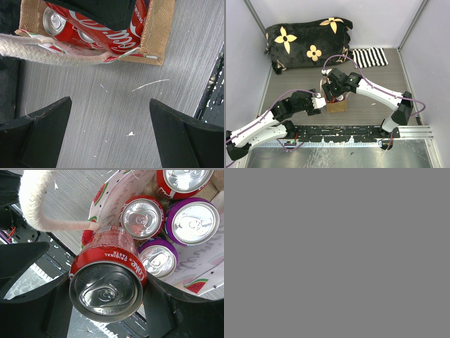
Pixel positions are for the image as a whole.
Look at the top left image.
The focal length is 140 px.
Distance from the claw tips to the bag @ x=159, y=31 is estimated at 17 cm.
